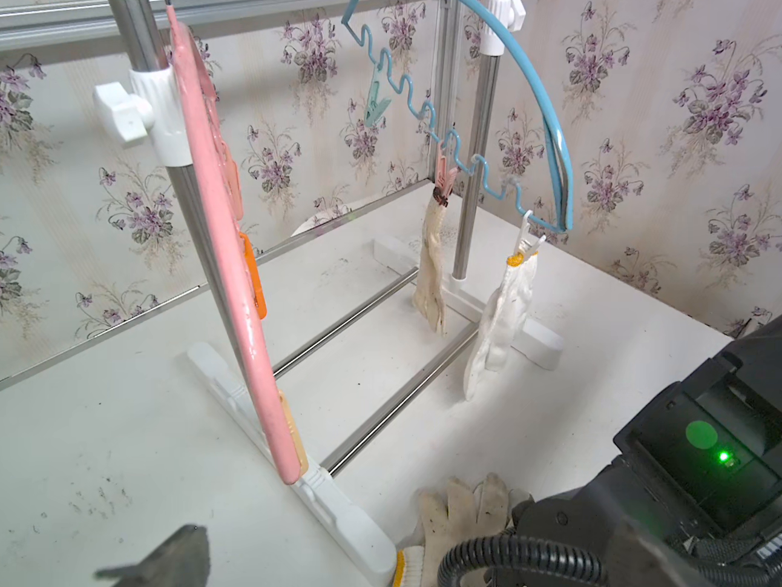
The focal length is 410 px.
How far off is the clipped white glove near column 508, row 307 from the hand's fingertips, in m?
0.445
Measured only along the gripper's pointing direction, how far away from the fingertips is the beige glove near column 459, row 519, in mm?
242
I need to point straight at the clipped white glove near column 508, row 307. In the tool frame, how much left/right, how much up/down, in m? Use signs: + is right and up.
0.125, -0.142
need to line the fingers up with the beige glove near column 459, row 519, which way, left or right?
right
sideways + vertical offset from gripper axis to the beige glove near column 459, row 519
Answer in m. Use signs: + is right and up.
0.055, -0.307
